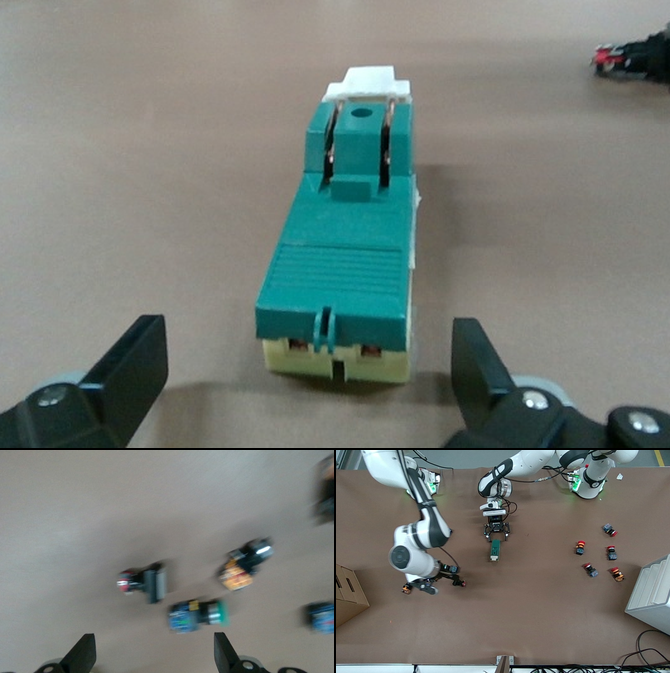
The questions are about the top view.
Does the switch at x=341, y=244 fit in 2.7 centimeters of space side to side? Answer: No.
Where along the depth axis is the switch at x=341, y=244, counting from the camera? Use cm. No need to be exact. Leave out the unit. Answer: 16
